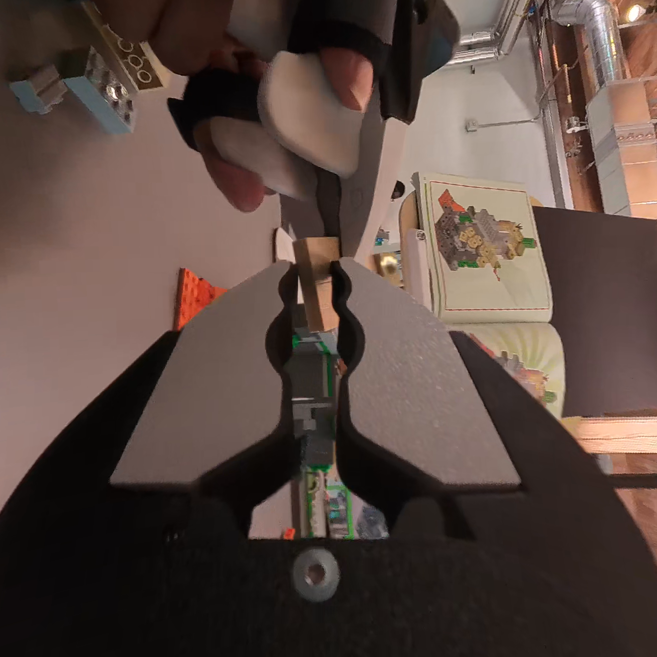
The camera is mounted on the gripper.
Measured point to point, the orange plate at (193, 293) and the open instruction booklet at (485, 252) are 402 millimeters apart.
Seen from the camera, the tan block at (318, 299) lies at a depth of 139 millimeters.
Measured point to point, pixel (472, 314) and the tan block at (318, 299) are 400 millimeters apart.
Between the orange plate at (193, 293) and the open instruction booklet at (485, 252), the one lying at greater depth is the open instruction booklet.
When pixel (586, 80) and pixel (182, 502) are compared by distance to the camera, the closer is pixel (182, 502).
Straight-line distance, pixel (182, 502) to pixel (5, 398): 96 millimeters.
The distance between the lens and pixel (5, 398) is 122 millimeters.
